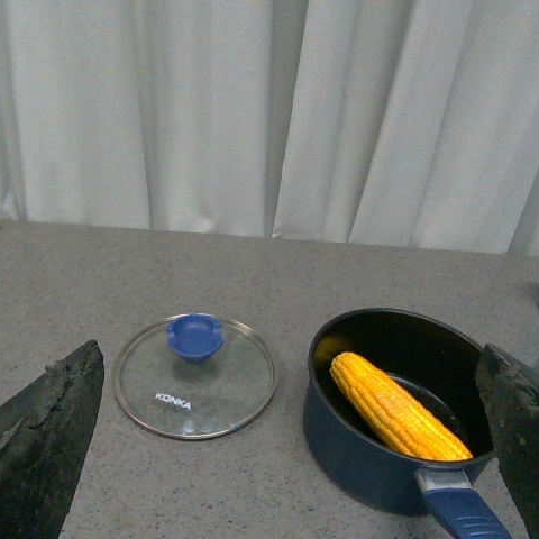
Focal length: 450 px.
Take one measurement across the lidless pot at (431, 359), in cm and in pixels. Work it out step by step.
True span ≈ 18.1 cm
Edges: (380, 309), (411, 514)
Apparent span = sqrt((411 - 380)^2 + (514 - 309)^2) = 207 px
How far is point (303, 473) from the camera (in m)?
0.39
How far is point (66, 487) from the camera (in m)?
0.08
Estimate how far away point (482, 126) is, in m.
0.62
